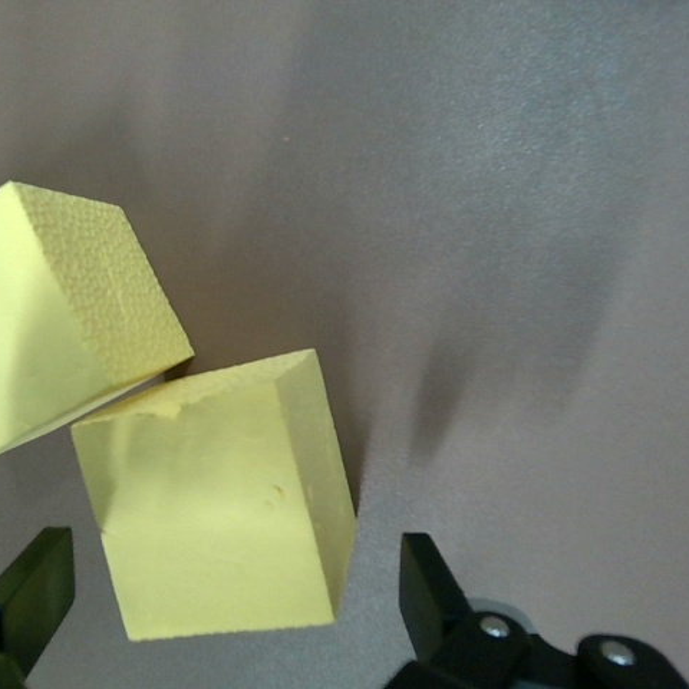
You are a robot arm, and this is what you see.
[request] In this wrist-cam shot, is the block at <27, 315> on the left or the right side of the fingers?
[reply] From what I can see, left.
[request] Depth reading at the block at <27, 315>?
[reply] Around 14.5 centimeters.
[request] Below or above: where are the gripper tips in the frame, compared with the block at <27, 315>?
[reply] The gripper tips appear below the block at <27, 315> in the frame.
